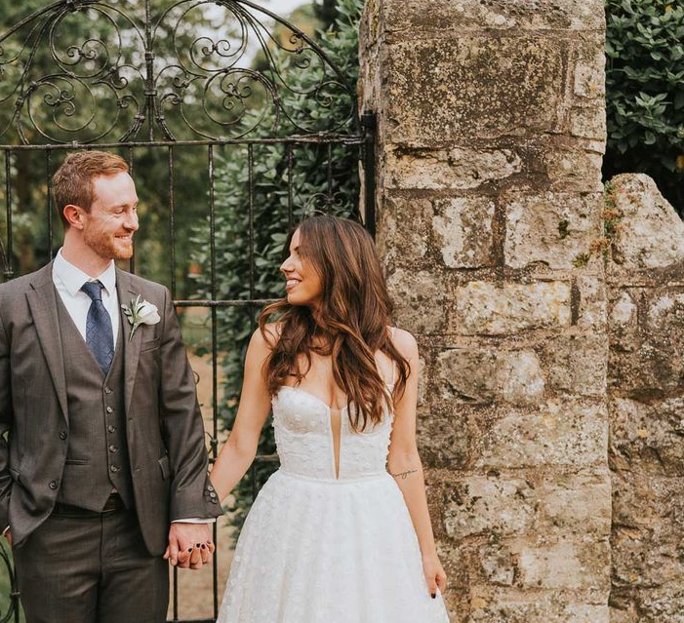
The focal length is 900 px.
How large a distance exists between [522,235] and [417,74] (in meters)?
0.72

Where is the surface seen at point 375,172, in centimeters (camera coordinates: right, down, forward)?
(13, -56, 363)

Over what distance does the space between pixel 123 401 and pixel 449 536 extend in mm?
1417

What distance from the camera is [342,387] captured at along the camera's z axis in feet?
9.07

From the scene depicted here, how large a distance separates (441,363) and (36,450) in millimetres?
1493

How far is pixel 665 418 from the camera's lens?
11.8 feet

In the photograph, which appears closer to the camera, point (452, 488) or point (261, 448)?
point (452, 488)

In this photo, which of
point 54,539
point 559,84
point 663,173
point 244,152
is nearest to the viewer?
point 54,539

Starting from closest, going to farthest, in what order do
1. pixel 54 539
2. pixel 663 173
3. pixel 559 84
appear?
pixel 54 539 → pixel 559 84 → pixel 663 173

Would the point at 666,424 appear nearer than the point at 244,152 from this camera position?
Yes

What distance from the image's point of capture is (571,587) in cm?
350

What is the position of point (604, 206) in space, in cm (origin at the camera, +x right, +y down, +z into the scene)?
(105, -42, 358)

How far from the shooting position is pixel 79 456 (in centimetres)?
269

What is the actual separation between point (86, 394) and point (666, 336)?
2245 mm

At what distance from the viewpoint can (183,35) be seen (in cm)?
1121

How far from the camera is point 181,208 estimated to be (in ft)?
41.9

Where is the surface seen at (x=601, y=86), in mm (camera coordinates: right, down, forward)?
(989, -858, 3412)

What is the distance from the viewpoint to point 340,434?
2.82 meters

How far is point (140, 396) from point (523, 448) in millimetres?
1505

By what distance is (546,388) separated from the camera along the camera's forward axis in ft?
11.4

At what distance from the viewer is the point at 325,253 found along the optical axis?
9.15ft

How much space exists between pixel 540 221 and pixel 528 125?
367 millimetres

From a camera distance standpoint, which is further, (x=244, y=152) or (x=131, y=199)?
(x=244, y=152)
